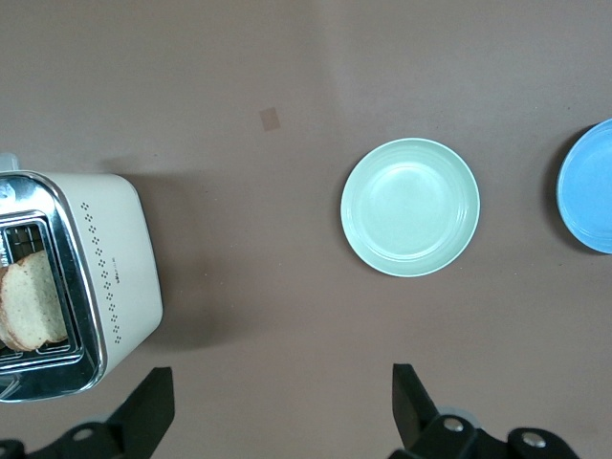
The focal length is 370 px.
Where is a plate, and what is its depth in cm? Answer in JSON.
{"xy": [411, 198], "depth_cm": 54.2}
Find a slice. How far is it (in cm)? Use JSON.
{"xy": [31, 310], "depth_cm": 38.5}
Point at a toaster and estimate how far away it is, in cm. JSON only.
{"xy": [83, 219], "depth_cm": 40.0}
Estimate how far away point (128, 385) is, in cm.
59.5
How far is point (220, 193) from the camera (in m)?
0.550
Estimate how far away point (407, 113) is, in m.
0.532
